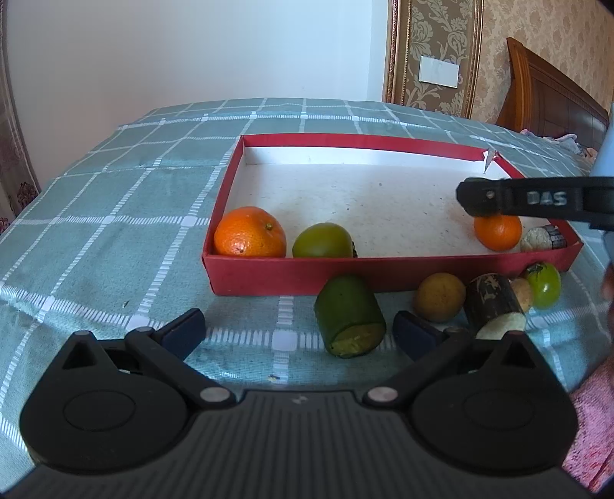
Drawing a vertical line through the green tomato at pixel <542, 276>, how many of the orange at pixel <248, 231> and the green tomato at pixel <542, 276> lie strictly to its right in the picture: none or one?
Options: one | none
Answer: none
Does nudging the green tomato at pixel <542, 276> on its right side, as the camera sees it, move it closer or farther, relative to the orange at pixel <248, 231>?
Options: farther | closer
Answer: closer
